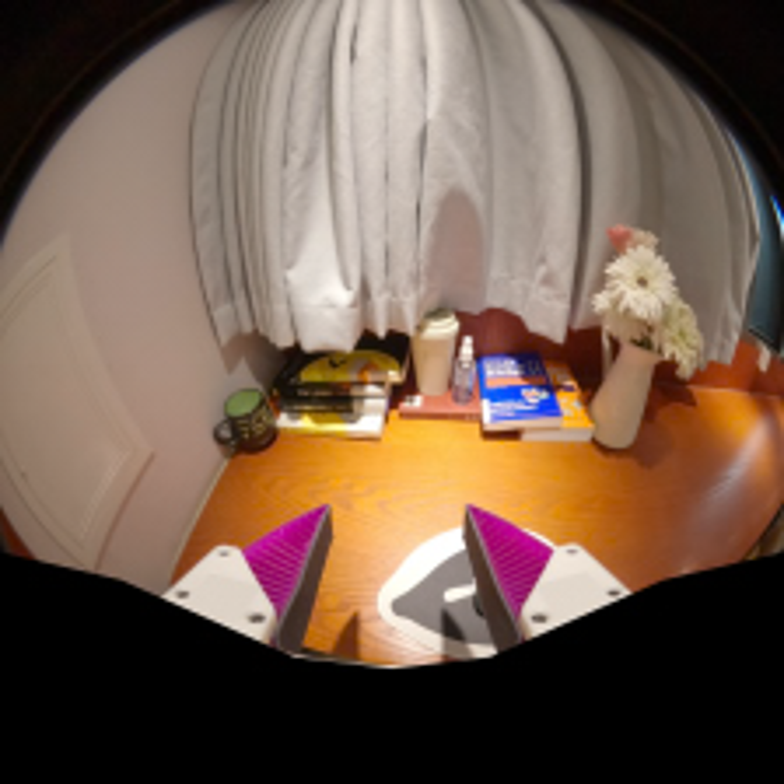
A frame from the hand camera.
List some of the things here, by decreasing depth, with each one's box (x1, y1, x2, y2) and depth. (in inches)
- red book: [399, 382, 480, 424]; 23.2 in
- blue book: [476, 354, 564, 430]; 21.8 in
- clear spray bottle: [452, 336, 476, 402]; 21.3 in
- beige travel cup: [413, 308, 458, 396]; 20.2 in
- dark green mug: [214, 388, 276, 452]; 20.0 in
- orange and white book: [522, 360, 595, 441]; 19.2 in
- white flower vase: [588, 343, 662, 448]; 17.4 in
- pink flower: [606, 224, 634, 256]; 11.9 in

